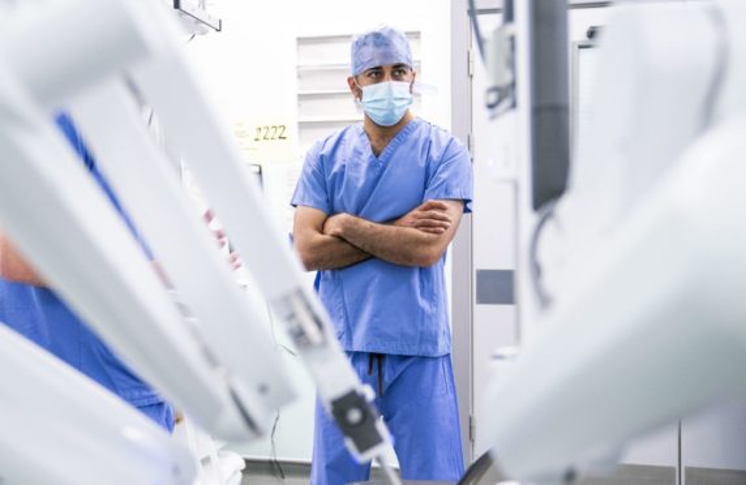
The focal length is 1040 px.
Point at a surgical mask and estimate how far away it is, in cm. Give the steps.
Position in the image: (386, 102)
Opposite edges: (363, 108), (411, 94)
Span in pixels = √((411 − 363)² + (108 − 94)²) = 50 px
True span ≈ 14.7 cm
Depth = focal length × true span / span in pixels = 1040 × 14.7 / 50 = 305.8 cm
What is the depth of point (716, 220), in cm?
133.7
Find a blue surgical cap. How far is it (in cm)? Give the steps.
Position in the image: (380, 50)
Opposite edges: (352, 54), (408, 44)
Span in pixels = √((408 − 352)² + (54 − 44)²) = 57 px
True span ≈ 16.5 cm
Depth = focal length × true span / span in pixels = 1040 × 16.5 / 57 = 301.1 cm
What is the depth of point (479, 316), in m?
3.912
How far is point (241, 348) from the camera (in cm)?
151.0
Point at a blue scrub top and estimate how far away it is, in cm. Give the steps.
Position in the image: (387, 197)
Opposite edges: (361, 124), (393, 353)
Span in pixels = √((393 − 361)² + (353 − 124)²) = 231 px
True span ≈ 67.8 cm
Depth = focal length × true span / span in pixels = 1040 × 67.8 / 231 = 305.2 cm
